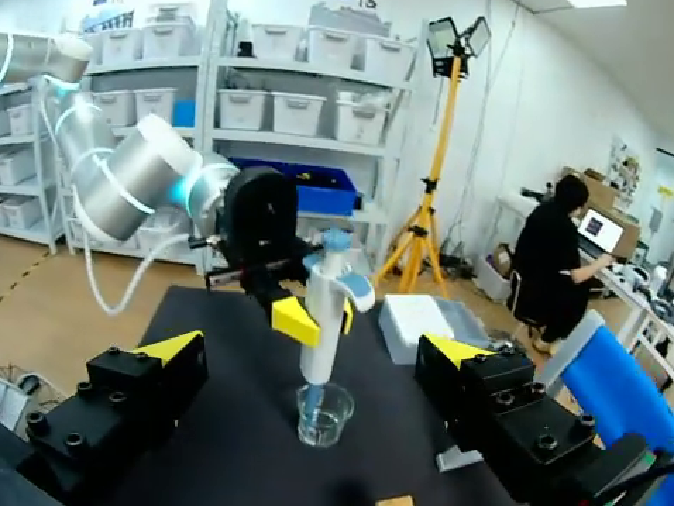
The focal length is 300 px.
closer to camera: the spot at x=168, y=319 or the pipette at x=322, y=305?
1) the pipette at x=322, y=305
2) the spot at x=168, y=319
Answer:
1)
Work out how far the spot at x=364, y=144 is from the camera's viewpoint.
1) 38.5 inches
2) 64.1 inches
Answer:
2)
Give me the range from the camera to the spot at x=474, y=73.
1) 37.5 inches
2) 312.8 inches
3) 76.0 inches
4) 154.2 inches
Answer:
3)
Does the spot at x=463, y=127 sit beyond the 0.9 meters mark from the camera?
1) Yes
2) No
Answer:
1)
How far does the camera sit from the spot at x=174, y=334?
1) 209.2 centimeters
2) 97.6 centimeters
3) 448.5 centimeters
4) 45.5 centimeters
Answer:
4)
